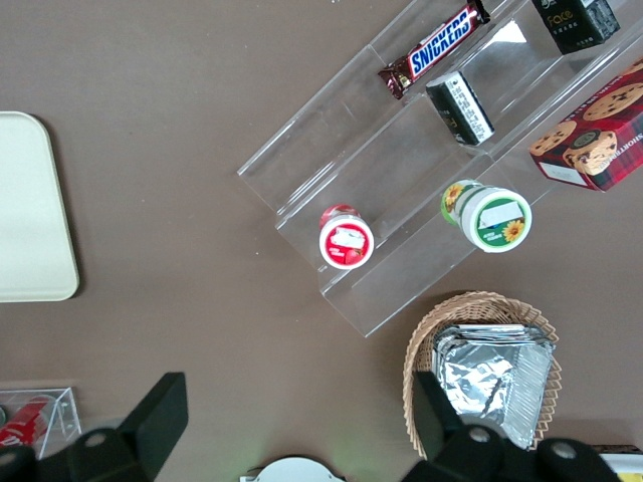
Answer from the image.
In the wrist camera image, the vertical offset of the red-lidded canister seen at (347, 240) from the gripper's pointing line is 0.9in up.
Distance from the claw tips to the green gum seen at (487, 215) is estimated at 9.3in.
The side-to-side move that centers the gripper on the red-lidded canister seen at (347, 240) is 1.2in right.
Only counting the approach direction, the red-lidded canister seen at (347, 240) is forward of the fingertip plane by 9.4in.
